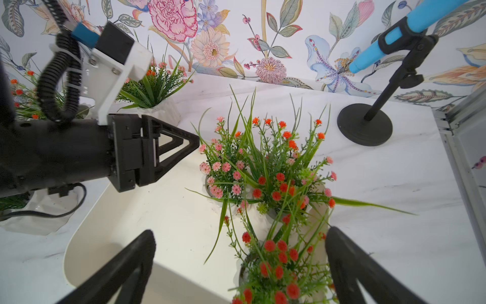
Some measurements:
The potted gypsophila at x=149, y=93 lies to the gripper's left.
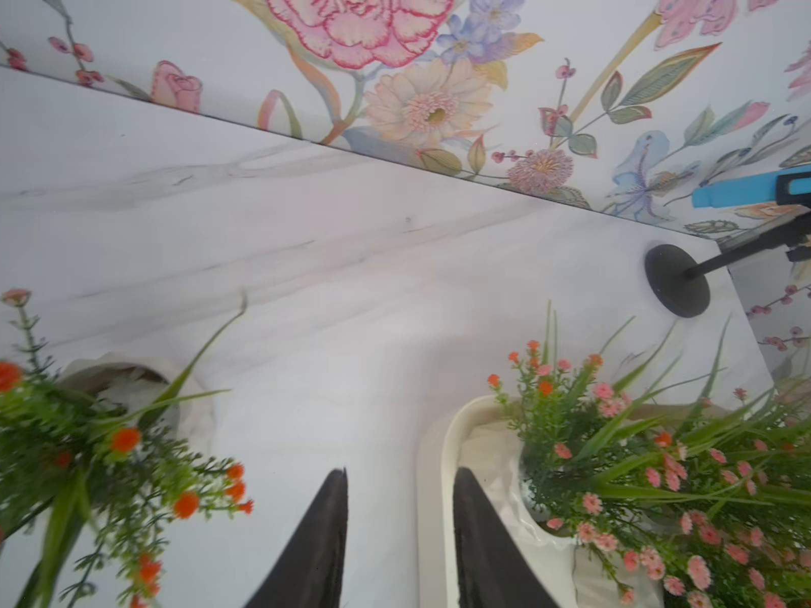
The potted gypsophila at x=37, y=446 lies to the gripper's left.
